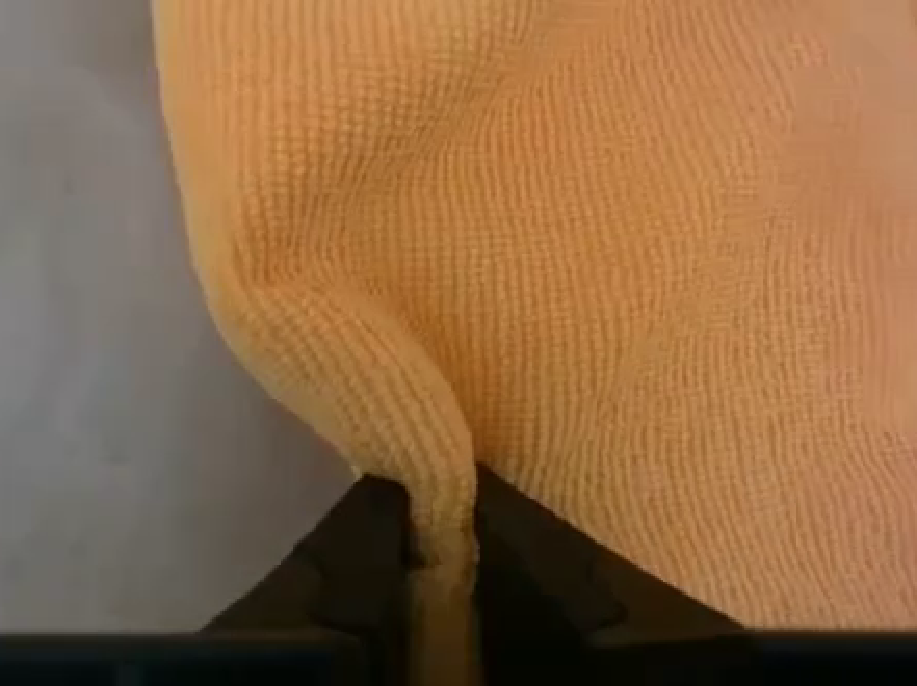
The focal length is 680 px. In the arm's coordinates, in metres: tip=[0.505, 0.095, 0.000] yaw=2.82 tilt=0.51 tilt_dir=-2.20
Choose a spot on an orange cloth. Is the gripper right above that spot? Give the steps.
Orange cloth: at (614, 273)
Going straight down, the gripper lands at: (431, 496)
Error right in the image ≈ 0.032 m
Error up in the image ≈ 0.038 m
Image right, in the arm's axes = (cos(yaw), sin(yaw)) = (cos(2.82), sin(2.82)) = (-0.949, 0.316)
Image up, in the arm's axes = (-sin(yaw), cos(yaw)) = (-0.316, -0.949)
Move = error right × image right + error up × image up = 0.032 × (-0.949, 0.316) + 0.038 × (-0.316, -0.949) = (-0.042, -0.026) m
Target = tip + move = (0.505, 0.095) + (-0.042, -0.026) = (0.463, 0.069) m
Distance to move = √((-0.042)² + (-0.026)²) = 0.049 m
Lined up (within 0.02 m)? 0.049 ≥ 0.02, so no
